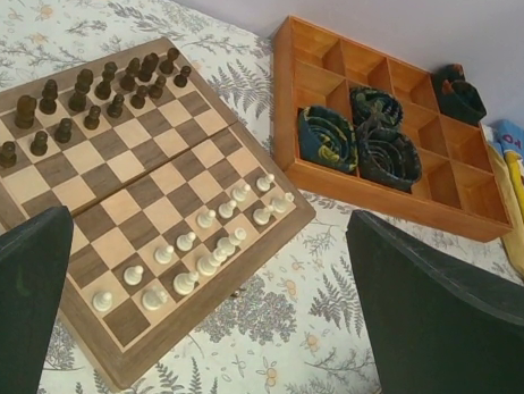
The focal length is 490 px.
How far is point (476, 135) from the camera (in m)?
0.75
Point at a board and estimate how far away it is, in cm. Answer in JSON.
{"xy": [148, 169], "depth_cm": 49.9}
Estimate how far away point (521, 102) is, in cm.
83.0
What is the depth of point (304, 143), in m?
0.57
